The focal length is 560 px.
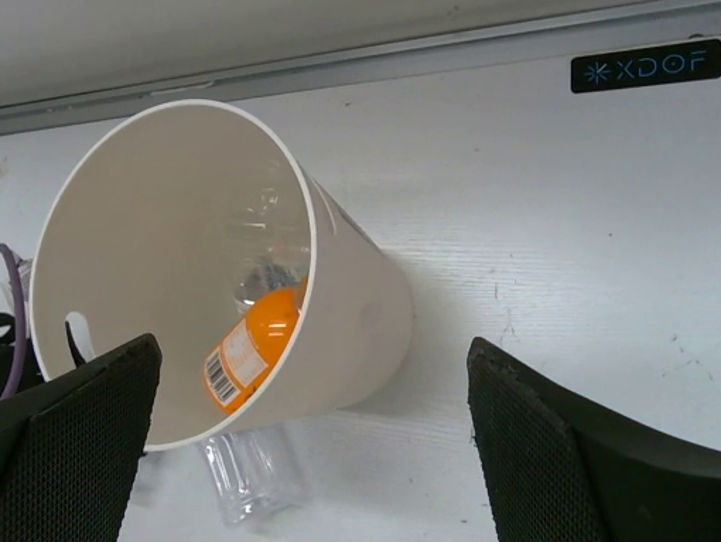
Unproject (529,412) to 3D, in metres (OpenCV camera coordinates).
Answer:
(0.031, 0.026, 0.102)

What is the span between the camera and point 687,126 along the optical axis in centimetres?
44.8

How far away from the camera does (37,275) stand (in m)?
0.324

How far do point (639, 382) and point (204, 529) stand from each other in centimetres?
41.0

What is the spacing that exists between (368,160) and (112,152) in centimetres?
26.3

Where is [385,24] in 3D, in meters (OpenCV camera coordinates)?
(0.024, -0.239, 0.544)

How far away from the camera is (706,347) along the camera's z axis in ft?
1.351

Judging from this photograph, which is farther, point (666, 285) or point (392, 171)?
point (392, 171)

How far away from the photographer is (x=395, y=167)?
20.80 inches

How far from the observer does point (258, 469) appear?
51.4cm

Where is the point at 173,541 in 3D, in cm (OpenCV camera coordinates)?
(-18.6, 26.7, 53.0)

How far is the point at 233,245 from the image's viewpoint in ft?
1.419

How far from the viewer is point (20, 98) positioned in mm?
743

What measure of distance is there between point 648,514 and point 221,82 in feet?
2.117

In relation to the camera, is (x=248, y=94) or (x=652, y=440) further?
(x=248, y=94)

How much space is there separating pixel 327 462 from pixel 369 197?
248mm

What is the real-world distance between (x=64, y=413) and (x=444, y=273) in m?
0.417

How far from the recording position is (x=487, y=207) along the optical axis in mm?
490

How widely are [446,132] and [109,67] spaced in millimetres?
415

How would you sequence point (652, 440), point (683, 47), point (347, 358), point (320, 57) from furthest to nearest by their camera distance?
point (320, 57), point (683, 47), point (347, 358), point (652, 440)

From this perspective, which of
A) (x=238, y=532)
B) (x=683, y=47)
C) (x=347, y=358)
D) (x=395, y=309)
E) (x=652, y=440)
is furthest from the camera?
(x=238, y=532)

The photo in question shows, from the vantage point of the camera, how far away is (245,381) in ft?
1.144

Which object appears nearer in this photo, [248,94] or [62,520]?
[62,520]
